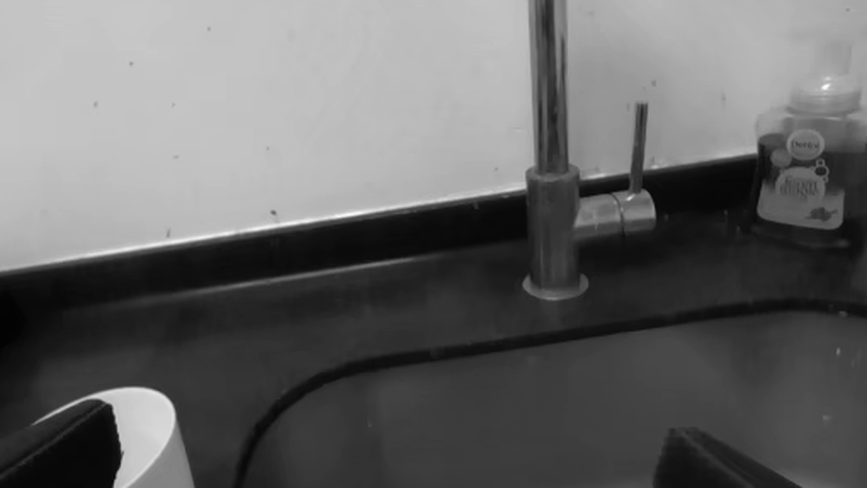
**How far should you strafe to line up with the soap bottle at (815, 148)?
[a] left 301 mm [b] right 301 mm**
[b]

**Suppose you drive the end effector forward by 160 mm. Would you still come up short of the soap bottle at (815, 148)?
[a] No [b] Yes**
[b]

